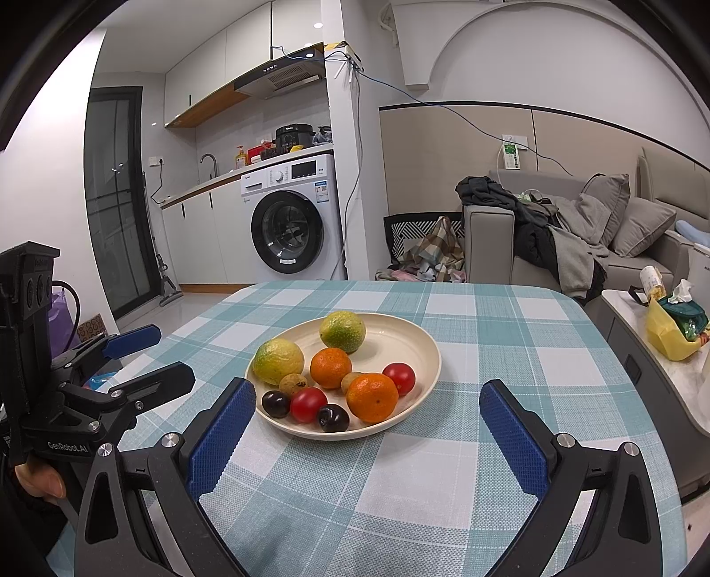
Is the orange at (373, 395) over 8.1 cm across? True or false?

False

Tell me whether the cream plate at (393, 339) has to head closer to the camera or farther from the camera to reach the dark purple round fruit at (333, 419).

Closer

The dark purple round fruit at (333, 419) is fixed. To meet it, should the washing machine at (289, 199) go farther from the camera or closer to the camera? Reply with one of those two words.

Closer

